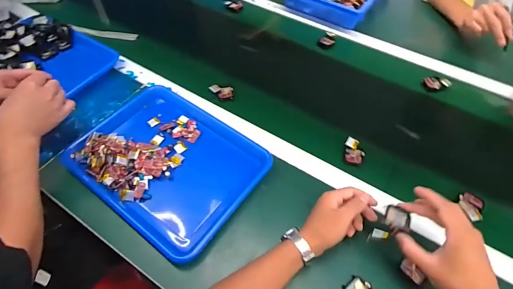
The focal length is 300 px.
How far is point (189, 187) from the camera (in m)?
0.56
